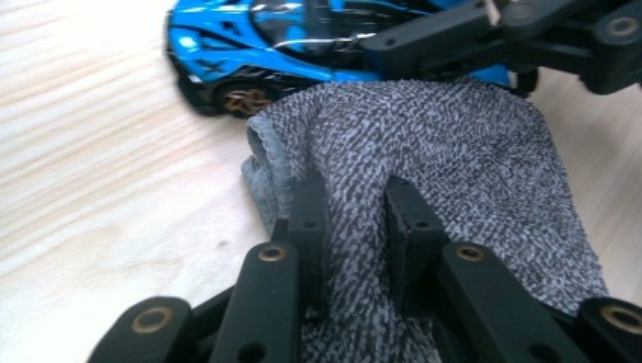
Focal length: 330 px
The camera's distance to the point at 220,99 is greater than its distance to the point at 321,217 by 0.049 m.
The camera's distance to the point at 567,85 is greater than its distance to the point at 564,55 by 0.104 m.
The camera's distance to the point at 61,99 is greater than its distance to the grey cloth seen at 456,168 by 0.022 m.
